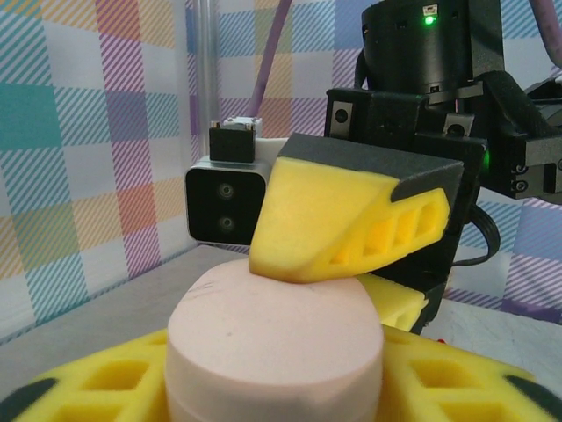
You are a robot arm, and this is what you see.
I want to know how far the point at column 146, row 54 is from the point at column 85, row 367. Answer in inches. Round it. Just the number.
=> 28
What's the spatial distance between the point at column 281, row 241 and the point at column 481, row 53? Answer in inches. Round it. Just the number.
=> 7
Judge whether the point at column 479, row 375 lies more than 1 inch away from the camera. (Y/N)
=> Y
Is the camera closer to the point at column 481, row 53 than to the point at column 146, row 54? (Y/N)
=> Y
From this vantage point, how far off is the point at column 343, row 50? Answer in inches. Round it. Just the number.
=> 26
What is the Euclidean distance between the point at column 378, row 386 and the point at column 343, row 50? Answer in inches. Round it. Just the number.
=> 27
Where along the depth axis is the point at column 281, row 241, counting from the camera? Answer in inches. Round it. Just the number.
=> 3
